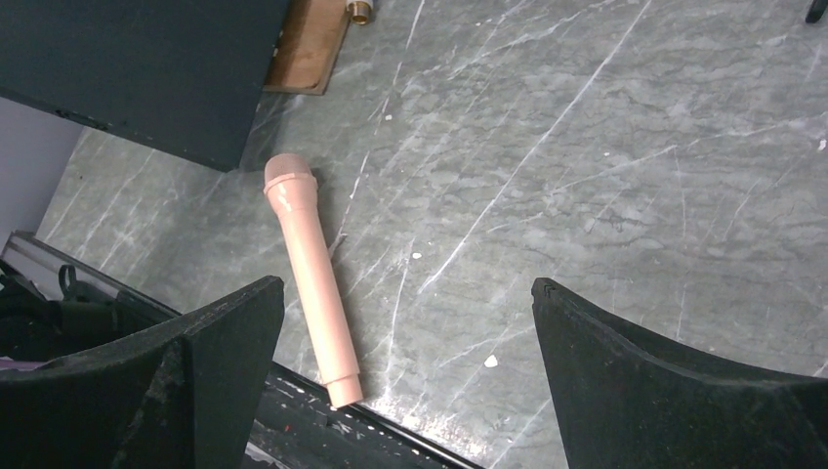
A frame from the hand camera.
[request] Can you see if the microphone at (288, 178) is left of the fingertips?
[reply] yes
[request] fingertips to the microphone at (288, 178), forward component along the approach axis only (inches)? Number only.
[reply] 7.9
